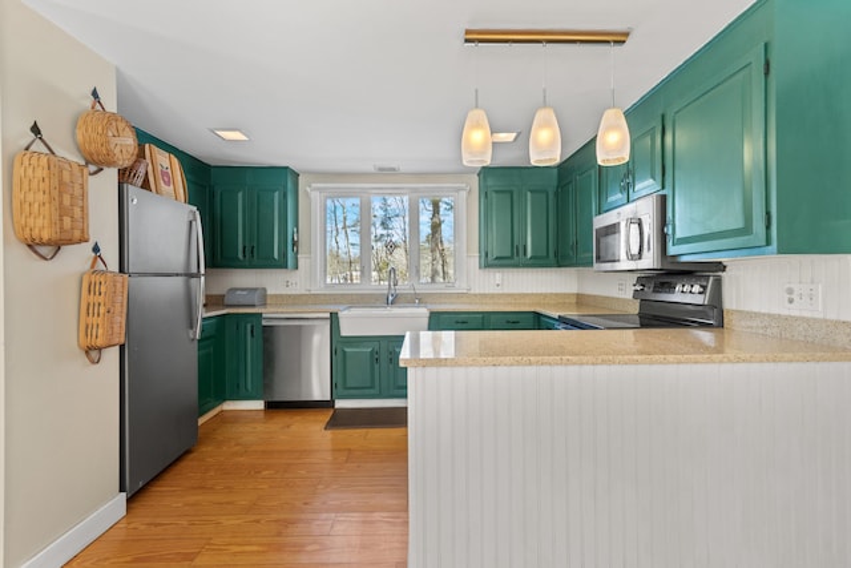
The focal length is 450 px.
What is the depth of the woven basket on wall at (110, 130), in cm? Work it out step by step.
Opposite edges: (97, 101), (97, 167)
True size ~ 29.1 cm
Size in the image = 167 - 101 = 66 px
Distance = focal length * true size / size in the image = 450 * 29.1 / 66 = 198.4 cm
